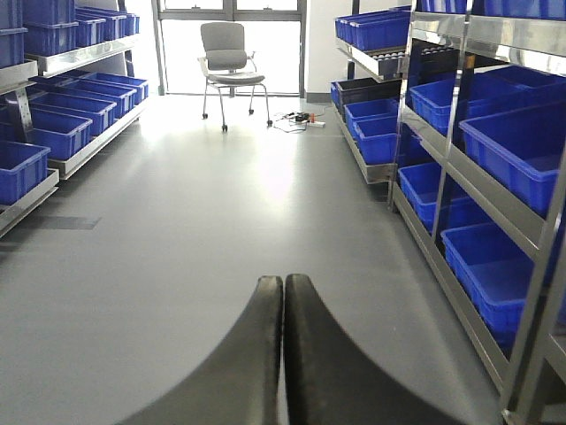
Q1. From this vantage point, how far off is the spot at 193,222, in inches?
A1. 90.7 inches or so.

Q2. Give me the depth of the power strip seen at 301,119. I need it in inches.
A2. Roughly 166.9 inches.

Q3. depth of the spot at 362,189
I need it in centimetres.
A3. 269.3 centimetres from the camera.

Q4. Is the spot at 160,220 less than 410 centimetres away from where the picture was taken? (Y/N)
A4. Y.

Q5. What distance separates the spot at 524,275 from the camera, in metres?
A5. Estimated at 1.456 metres.

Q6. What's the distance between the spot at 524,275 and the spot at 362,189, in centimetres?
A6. 131.1 centimetres or so.

